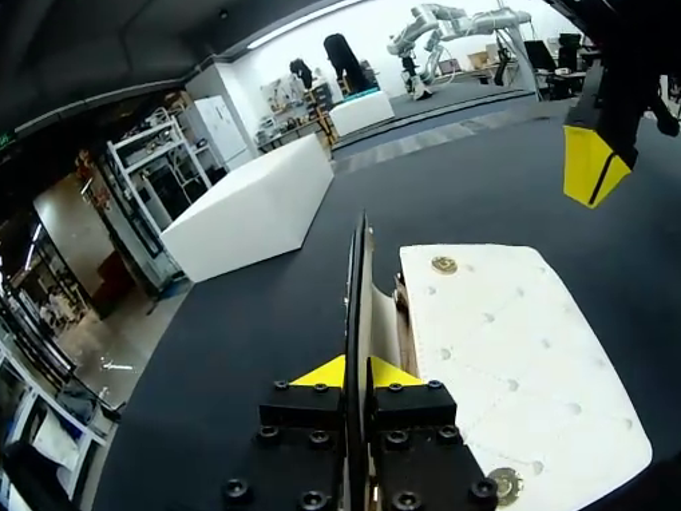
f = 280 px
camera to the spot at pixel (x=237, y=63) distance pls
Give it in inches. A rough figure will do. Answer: 182 in.
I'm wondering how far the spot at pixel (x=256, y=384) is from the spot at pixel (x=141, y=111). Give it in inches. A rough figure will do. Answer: 204 in.
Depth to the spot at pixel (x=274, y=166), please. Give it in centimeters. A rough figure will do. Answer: 52 cm.
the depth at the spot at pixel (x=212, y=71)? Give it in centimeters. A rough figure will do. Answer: 432 cm.
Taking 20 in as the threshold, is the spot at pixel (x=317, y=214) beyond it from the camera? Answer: Yes.
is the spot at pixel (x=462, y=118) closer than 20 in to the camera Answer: No.
